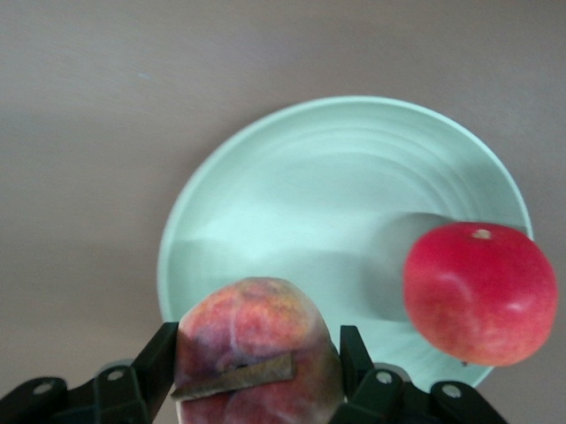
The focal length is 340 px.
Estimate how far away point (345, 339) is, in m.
0.136
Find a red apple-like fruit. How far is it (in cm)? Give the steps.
Location: (256, 320)
Opposite edges: (177, 350), (335, 350)
Size in the image = 335 - 177 = 158 px
True size ≈ 6.3 cm
Distance = focal length * true size / size in the image = 340 * 6.3 / 158 = 13.6 cm
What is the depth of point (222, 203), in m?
0.209
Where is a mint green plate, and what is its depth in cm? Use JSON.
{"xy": [317, 198], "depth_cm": 21.5}
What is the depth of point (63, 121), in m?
0.203
